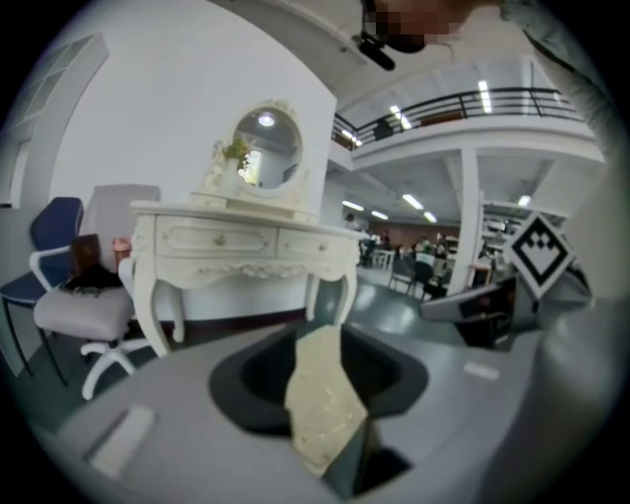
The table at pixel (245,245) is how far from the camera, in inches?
18.4 inches
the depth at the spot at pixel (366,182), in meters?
3.866 meters
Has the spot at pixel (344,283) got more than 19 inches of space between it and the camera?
yep
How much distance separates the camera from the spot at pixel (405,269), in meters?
2.521 meters
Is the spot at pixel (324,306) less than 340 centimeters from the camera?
yep
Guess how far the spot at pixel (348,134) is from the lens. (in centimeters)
315.6 centimeters
